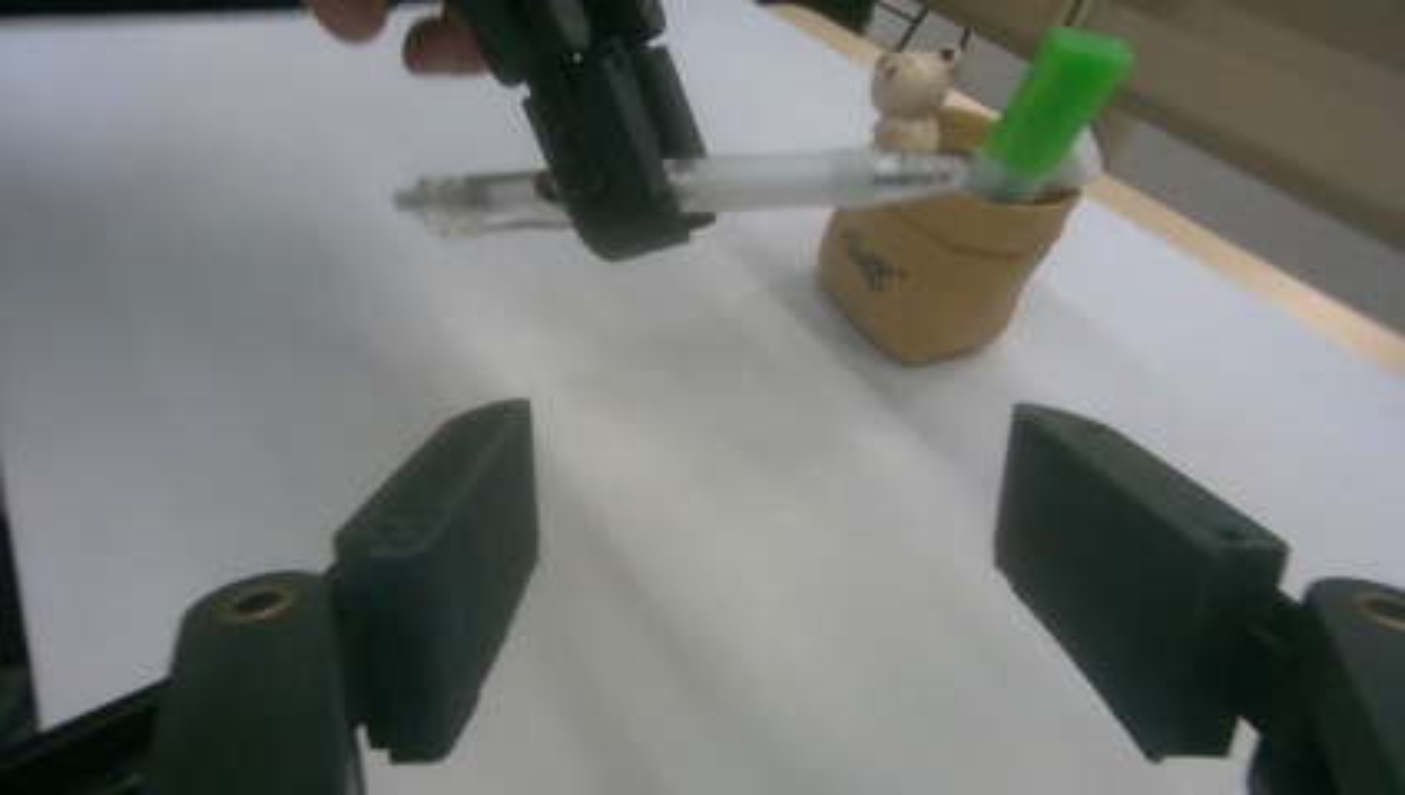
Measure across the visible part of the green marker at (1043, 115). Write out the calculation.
True size ~ 2.5 cm
Edges: (1011, 96), (1079, 136)
Size in pixels = sqrt((1079 - 1011)**2 + (136 - 96)**2) = 79 px
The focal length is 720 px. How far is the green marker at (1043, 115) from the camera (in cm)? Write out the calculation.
Depth = focal length * true size / size in pixels = 720 * 2.5 / 79 = 22.8 cm
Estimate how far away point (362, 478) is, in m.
0.216
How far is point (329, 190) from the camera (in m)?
0.312
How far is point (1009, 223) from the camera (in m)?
0.242
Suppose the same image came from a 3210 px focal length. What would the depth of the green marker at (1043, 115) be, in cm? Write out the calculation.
Depth = focal length * true size / size in pixels = 3210 * 2.5 / 79 = 101.6 cm
